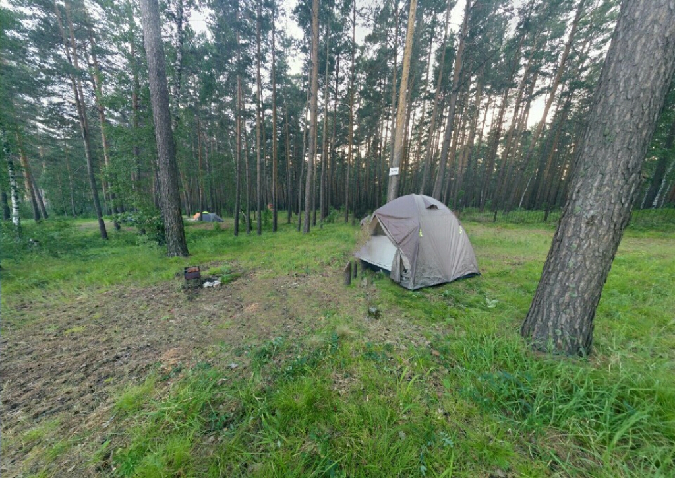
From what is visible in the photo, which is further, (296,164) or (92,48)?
(296,164)

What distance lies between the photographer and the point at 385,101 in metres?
14.5

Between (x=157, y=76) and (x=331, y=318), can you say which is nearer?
(x=331, y=318)

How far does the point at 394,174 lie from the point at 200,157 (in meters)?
14.8

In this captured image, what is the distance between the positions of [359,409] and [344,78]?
1610cm

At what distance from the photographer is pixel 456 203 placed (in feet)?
54.9

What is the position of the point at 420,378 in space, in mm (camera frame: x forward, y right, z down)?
(2275, 876, 1476)

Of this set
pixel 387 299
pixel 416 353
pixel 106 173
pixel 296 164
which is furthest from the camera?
pixel 296 164

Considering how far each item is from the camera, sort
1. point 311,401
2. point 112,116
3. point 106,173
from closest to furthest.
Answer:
point 311,401
point 106,173
point 112,116

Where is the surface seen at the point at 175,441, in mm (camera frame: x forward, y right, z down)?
(1685, -1268, 1583)

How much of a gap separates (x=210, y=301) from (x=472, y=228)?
515 inches

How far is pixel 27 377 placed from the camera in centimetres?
237

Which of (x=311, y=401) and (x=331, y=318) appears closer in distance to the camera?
(x=311, y=401)

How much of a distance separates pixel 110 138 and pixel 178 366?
1070 cm

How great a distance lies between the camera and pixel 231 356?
2723mm

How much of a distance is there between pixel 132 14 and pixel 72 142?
59.7ft

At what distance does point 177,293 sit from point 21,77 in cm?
1312

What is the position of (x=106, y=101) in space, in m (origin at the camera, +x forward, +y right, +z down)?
(7.64, -8.21, -4.88)

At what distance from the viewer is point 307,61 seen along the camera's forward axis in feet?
37.9

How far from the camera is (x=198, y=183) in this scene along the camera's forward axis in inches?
789

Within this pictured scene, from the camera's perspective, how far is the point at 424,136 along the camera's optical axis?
66.3ft

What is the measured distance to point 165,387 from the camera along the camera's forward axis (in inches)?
88.4

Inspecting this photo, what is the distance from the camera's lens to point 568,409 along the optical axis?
1782 mm
